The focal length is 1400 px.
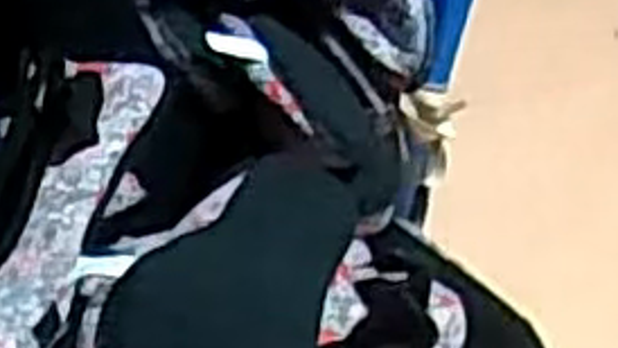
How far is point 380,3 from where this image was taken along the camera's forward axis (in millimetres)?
951

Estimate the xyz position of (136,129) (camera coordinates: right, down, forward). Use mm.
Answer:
(-94, -24, 766)

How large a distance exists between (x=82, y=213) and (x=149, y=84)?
0.098 meters

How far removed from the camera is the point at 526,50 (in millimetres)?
1610

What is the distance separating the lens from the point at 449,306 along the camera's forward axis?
2.644 ft

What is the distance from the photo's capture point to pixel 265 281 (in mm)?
697

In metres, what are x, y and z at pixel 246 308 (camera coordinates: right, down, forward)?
(-0.030, 0.063, 0.670)

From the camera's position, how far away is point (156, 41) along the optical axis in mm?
882

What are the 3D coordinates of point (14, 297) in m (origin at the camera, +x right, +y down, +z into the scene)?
(-0.146, 0.061, 0.690)

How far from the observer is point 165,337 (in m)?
0.623

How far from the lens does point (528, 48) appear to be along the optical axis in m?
1.611

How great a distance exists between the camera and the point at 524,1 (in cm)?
162.8

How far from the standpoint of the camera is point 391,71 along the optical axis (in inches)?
37.16
